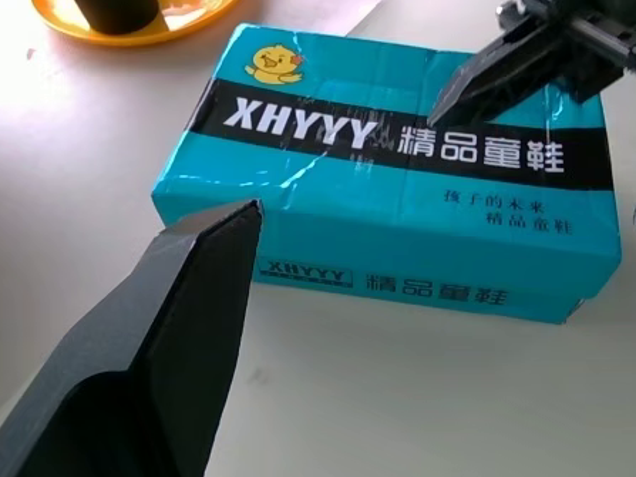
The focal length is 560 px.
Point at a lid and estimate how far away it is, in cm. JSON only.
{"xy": [376, 205], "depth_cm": 27.3}
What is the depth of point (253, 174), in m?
0.282
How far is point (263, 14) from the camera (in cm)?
50.1
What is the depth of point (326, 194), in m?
0.276
